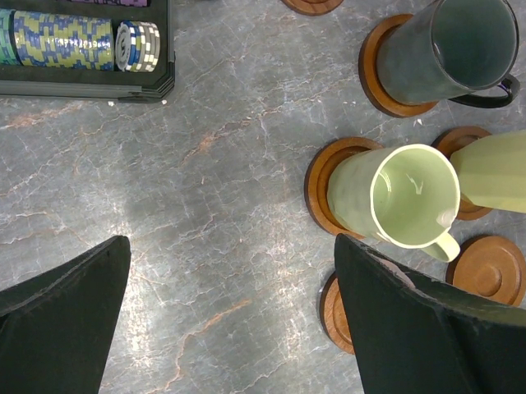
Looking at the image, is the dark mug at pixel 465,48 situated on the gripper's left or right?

right

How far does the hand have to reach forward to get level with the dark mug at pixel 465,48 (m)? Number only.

0.26

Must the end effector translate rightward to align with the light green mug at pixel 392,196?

yes

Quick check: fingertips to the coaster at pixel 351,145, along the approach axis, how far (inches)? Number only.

8

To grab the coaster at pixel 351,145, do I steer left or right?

right

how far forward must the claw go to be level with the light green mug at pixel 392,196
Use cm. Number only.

16

